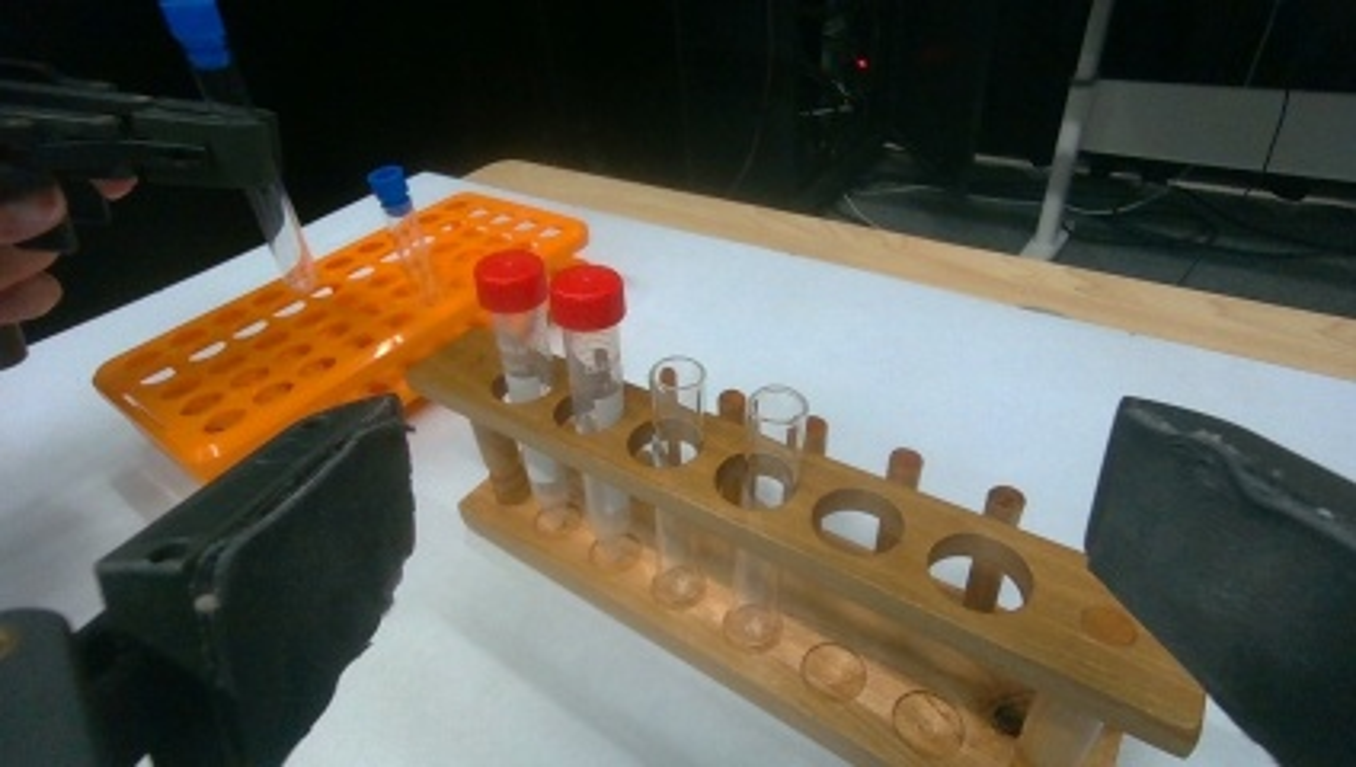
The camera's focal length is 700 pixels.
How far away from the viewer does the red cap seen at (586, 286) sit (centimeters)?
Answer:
19.0 cm
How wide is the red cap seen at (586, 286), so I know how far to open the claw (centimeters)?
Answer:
1.9 cm
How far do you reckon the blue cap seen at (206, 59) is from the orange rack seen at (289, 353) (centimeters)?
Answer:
14.4 cm
